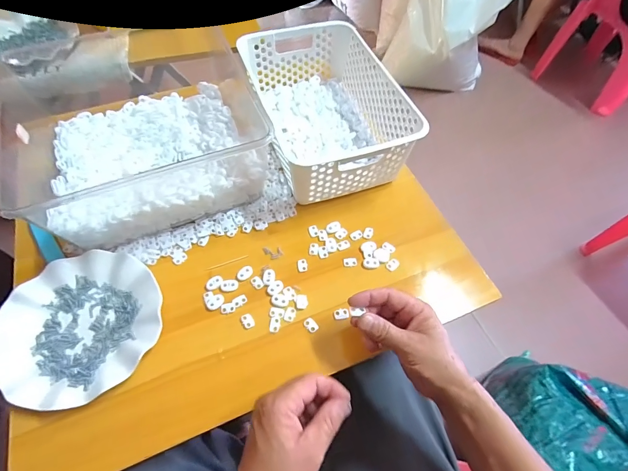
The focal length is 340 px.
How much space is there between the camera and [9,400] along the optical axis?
1.159 feet

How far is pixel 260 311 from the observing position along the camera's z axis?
43.8cm

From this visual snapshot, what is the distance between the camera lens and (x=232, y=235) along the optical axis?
49.5cm

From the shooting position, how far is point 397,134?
1.755ft

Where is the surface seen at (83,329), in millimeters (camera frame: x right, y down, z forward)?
(-283, 115, 415)

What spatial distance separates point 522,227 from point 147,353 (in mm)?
1732

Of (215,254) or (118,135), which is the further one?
(118,135)

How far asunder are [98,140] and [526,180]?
170.6 cm

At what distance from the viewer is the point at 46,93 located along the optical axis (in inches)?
27.09

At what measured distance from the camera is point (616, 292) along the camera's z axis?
3.261 ft

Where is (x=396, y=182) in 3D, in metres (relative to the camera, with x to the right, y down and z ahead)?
(0.132, -0.085, 0.544)

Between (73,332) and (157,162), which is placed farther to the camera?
(157,162)

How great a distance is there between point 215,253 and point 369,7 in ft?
5.602

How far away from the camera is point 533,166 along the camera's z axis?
1.552 m

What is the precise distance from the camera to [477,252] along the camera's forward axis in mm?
1804

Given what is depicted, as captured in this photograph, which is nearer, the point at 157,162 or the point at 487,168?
the point at 157,162

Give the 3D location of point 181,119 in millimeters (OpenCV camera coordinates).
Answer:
(-220, -193, 564)

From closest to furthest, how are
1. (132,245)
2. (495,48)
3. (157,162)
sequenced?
(132,245)
(157,162)
(495,48)

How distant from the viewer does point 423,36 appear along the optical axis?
1303 millimetres

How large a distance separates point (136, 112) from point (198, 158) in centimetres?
16.1

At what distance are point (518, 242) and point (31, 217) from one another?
5.999ft

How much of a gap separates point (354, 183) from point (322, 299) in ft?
0.589

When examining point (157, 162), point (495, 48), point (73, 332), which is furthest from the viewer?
point (495, 48)
